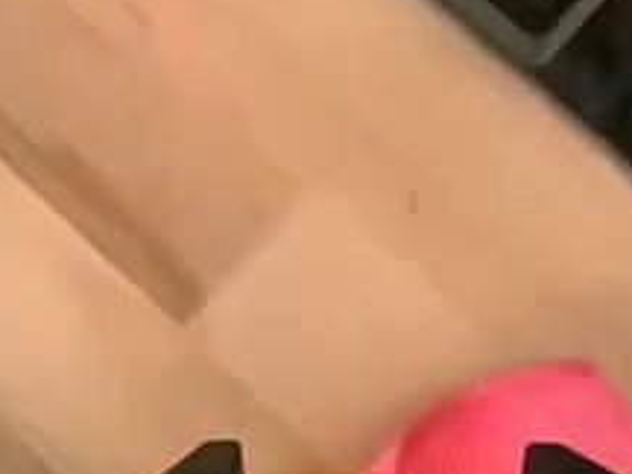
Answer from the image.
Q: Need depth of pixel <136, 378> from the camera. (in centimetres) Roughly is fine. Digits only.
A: 19
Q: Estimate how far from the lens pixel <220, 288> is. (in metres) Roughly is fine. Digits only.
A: 0.19
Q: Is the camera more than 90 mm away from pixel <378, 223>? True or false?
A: True.
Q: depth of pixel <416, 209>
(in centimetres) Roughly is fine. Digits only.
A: 20
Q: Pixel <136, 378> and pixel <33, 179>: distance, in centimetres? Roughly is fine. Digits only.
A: 5
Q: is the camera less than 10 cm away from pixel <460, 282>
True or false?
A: False.
